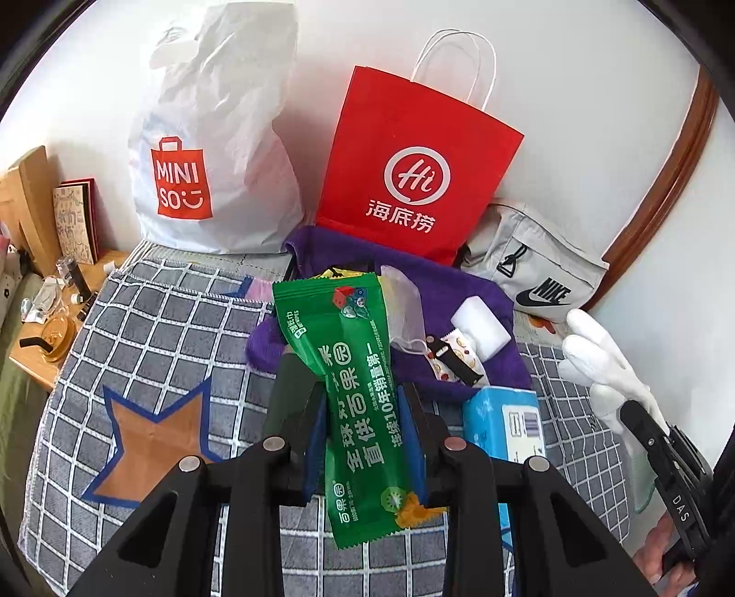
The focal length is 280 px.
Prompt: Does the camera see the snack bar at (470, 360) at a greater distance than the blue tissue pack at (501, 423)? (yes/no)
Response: yes

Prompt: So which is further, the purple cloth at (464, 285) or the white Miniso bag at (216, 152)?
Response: purple cloth

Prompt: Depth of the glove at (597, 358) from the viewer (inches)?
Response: 5.3

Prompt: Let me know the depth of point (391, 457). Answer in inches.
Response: 4.1

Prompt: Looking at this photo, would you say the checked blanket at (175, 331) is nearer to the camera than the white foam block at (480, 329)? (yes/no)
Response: yes

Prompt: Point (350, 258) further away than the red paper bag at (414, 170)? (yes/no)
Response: yes

